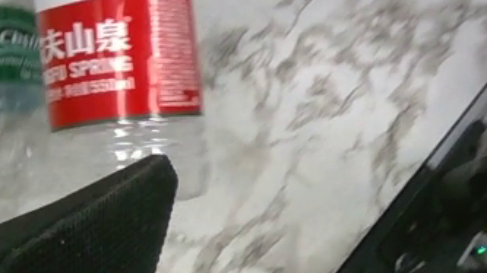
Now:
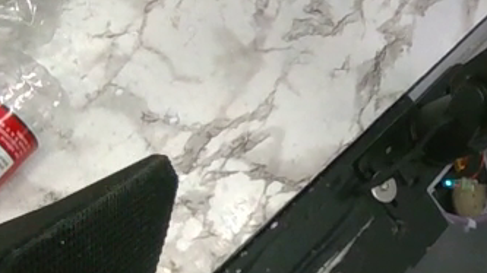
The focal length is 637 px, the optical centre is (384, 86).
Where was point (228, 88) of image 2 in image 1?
[235, 192]
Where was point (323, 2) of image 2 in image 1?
[327, 80]
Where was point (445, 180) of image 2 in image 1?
[476, 249]
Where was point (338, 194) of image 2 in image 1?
out of view
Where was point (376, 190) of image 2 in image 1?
out of view
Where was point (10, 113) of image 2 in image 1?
out of view
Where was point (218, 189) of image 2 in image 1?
out of view
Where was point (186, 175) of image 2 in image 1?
out of view
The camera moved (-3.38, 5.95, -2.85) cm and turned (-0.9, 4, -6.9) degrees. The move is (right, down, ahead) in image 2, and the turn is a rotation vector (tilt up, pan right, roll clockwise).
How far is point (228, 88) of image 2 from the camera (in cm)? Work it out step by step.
In image 1: (235, 192)
Lens distortion: small
With the camera's turn undone = (235, 192) rotated by (0.9, -4, 6.9) degrees = (176, 162)
Parallax in y = 162 - 88 = 74 px
Pixels from centre = 162 - 86 = 76 px
Depth = (focal length × move down - pixels from centre × move ahead) / parallax = (637 × 5.95 - 76 × (-2.85)) / 74 = (3790.15 - (-216.6)) / 74 = 4006.75 / 74 = 54.1 cm
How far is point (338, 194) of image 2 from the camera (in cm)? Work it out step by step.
In image 1: out of view, so can't triangulate
Estimated depth ≈ 57.0 cm
